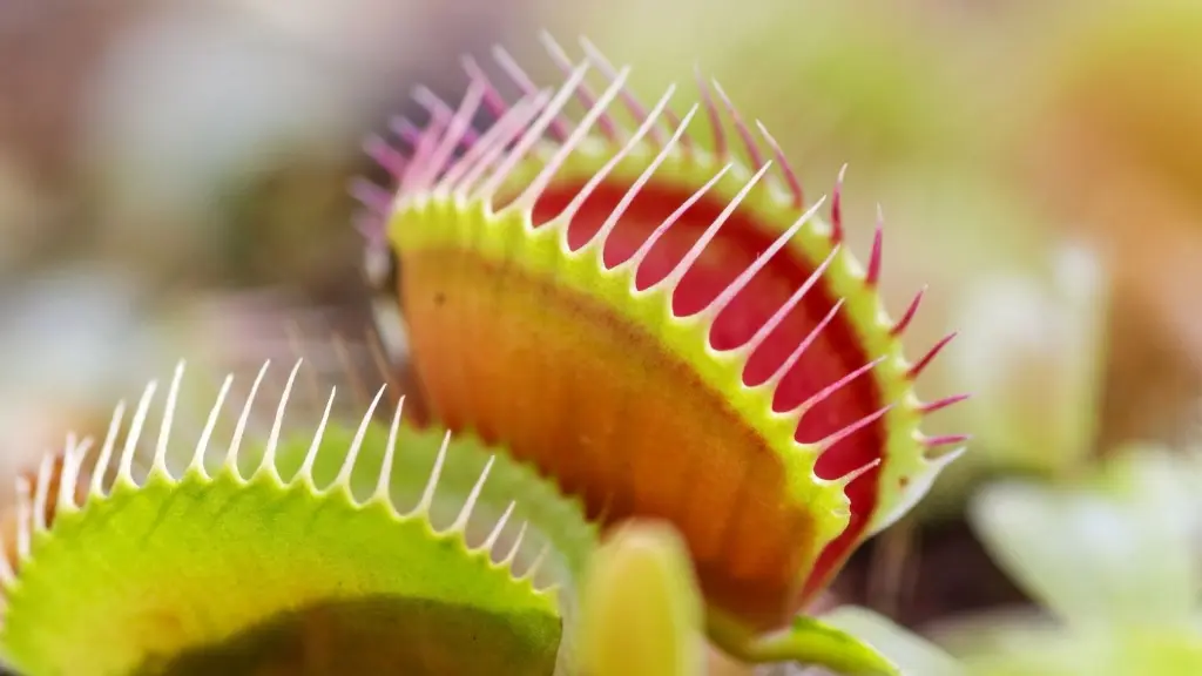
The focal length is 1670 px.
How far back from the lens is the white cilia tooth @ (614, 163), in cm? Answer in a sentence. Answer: From the lens, the white cilia tooth @ (614, 163) is about 6.5cm away.
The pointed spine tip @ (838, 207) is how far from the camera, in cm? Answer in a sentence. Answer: The distance from the camera to the pointed spine tip @ (838, 207) is 6.5cm.
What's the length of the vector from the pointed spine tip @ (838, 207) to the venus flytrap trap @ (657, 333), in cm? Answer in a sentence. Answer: A string stretched from the pointed spine tip @ (838, 207) to the venus flytrap trap @ (657, 333) would measure 1.0cm.
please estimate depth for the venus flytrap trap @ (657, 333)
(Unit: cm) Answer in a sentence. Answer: The venus flytrap trap @ (657, 333) has a depth from the camera of 6.0cm.
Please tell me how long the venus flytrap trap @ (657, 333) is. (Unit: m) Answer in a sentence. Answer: The longest visible dimension of the venus flytrap trap @ (657, 333) is 0.029m.
